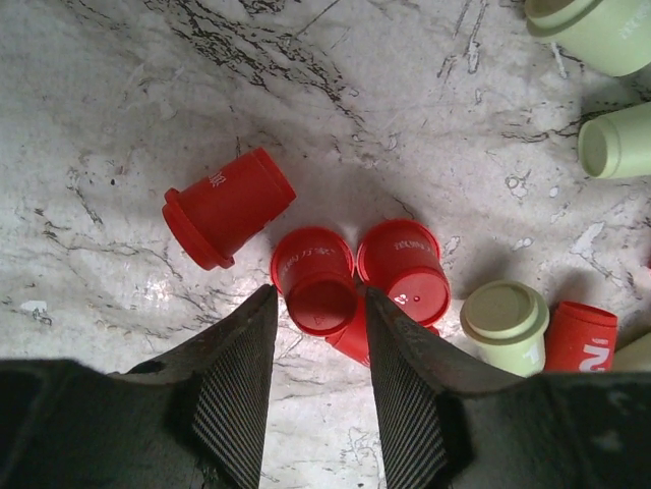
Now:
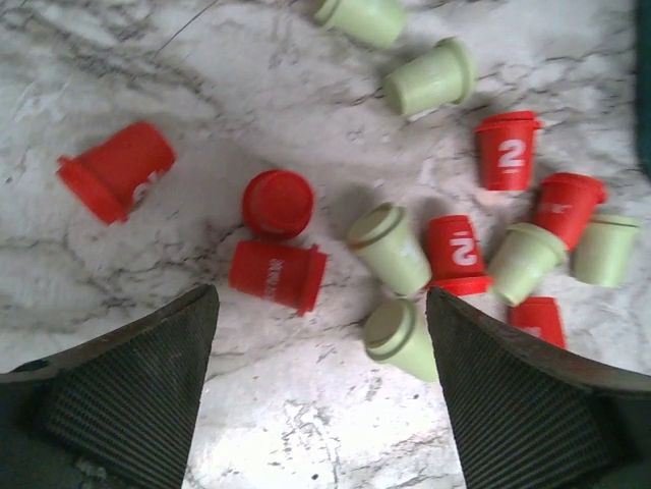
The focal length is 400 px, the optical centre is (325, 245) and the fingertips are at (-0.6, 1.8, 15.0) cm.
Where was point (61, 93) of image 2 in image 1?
[173, 82]
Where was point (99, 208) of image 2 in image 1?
[198, 255]
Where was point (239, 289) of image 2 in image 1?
[335, 345]
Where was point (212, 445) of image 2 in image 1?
[277, 446]
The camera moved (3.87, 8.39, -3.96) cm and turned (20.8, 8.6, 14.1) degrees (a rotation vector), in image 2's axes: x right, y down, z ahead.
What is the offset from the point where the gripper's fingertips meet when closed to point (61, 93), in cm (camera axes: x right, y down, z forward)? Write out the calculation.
In image 1: (173, 82)
Lens distortion: small
Corrected for the turn = (173, 82) rotated by (-20.8, -8.6, -14.1) degrees = (93, 277)
Disparity in y = 277 - 93 = 184 px
Pixels from centre = 277 - 245 = 32 px
Depth = (focal length * move down - pixels from centre * move ahead) / disparity = (400 * 8.39 - 32 * (-3.96)) / 184 = (3356 - (-126.72)) / 184 = 3482.72 / 184 = 18.9 cm
Right of the camera ≈ -12.6 cm
Down from the camera ≈ -7.4 cm
From the fingertips = (right, down, depth) - fingertips = (-12.6, -7.4, 18.9) - (-0.6, 1.8, 15.0) = (-12.0, -9.2, 3.9) cm
Between the fingers? no
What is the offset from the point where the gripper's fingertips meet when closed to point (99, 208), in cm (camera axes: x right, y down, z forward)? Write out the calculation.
In image 1: (198, 255)
Lens distortion: small
Corrected for the turn = (198, 255) rotated by (-20.8, -8.6, -14.1) degrees = (139, 459)
Disparity in y = 459 - 208 = 251 px
Pixels from centre = 459 - 245 = 214 px
Depth = (focal length * move down - pixels from centre * move ahead) / disparity = (400 * 8.39 - 214 * (-3.96)) / 251 = (3356 - (-847.44)) / 251 = 4203.44 / 251 = 16.7 cm
Right of the camera = (x - centre x) * depth / focal length = (99 - 325) * 16.7 / 400 = -9.4 cm
Down from the camera = (y - centre y) * depth / focal length = (208 - 245) * 16.7 / 400 = -1.5 cm
From the fingertips = (right, down, depth) - fingertips = (-9.4, -1.5, 16.7) - (-0.6, 1.8, 15.0) = (-8.8, -3.3, 1.7) cm
Between the fingers? no
